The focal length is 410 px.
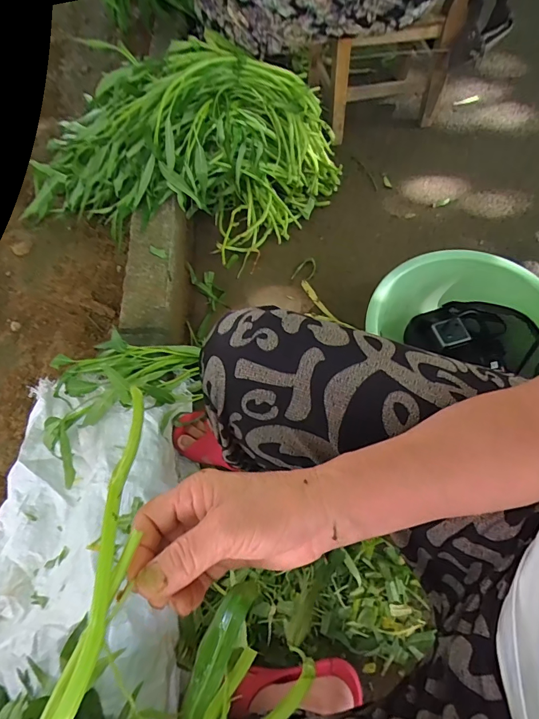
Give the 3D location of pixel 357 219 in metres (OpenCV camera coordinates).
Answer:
(0.248, -0.393, 1.158)

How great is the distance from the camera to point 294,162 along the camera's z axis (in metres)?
1.054

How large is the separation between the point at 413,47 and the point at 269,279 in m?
1.259

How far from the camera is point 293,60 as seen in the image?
5.476ft

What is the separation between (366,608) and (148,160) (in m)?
0.943

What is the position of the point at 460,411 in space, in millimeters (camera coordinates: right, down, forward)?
(137, 37, 296)

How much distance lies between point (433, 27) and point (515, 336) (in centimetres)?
124.7

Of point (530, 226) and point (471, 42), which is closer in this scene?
point (530, 226)

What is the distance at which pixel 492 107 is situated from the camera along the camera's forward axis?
1.582m

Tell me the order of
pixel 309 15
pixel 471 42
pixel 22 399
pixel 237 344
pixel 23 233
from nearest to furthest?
1. pixel 237 344
2. pixel 22 399
3. pixel 309 15
4. pixel 23 233
5. pixel 471 42

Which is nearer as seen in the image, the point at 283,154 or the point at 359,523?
the point at 359,523

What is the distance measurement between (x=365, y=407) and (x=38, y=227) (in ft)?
3.640

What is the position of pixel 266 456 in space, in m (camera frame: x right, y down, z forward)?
(-0.003, 0.084, 0.357)

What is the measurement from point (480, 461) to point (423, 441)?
0.039 metres

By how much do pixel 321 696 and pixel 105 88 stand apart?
49.24 inches

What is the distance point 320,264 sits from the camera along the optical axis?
41.70 inches

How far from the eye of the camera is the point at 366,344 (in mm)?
337

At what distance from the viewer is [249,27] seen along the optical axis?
0.921 m

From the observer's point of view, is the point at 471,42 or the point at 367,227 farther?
the point at 471,42

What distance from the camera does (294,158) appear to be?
1.051 meters

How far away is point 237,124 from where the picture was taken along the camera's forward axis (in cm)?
94.3

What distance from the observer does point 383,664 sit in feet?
2.062

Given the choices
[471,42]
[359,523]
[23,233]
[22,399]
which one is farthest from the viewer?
[471,42]
